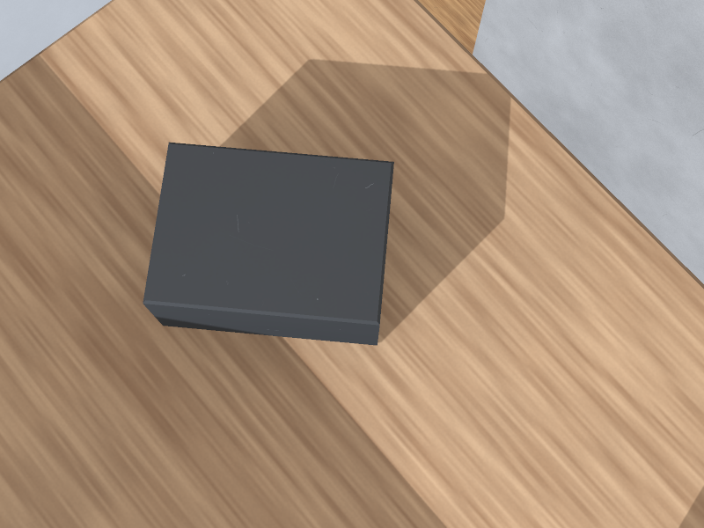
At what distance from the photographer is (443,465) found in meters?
0.268

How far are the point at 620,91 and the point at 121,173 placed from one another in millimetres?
343

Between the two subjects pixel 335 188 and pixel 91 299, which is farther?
pixel 91 299

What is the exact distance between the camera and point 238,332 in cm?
27.7

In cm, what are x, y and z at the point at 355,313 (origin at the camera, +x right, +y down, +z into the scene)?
(0.1, 1.3, 25.1)

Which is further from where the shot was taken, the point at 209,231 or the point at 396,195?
the point at 396,195

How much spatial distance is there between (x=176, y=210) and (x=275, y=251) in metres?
0.030

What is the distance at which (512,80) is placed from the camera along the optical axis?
641 millimetres

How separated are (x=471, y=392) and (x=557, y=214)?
0.203ft

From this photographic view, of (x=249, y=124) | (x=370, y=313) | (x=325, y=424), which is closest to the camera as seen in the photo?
(x=370, y=313)

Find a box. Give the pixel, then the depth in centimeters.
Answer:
(270,243), 25.6 centimeters

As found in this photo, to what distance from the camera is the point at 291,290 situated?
25.2 centimetres

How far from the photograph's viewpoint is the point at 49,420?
0.272m

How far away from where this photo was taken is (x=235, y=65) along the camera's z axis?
0.996ft

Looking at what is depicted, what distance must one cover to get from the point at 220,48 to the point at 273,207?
0.244 feet

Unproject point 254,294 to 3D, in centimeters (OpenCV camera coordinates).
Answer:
(-2.6, 0.8, 25.2)

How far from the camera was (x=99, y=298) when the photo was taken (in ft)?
0.925

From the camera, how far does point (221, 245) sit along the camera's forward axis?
256mm
